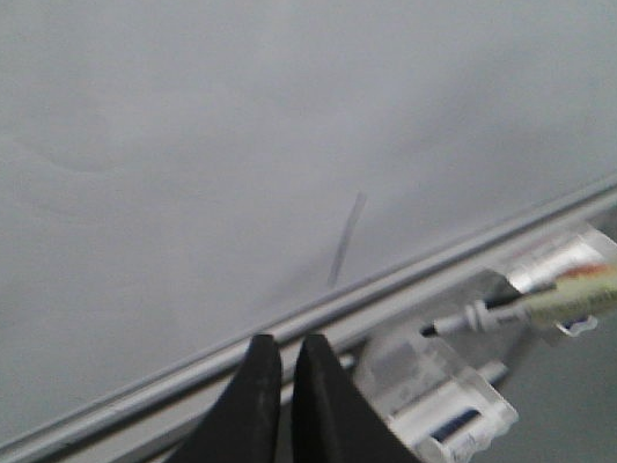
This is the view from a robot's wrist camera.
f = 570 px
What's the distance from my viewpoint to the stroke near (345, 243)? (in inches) 13.1 inches or so.
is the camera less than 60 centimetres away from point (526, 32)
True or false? True.
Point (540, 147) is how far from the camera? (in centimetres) The depth is 41.9 centimetres.
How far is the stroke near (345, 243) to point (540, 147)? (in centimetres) They're about 18.3 centimetres apart.
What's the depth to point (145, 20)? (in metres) Roughly 0.167 metres.
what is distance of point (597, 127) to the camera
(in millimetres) Roughly 465 millimetres.
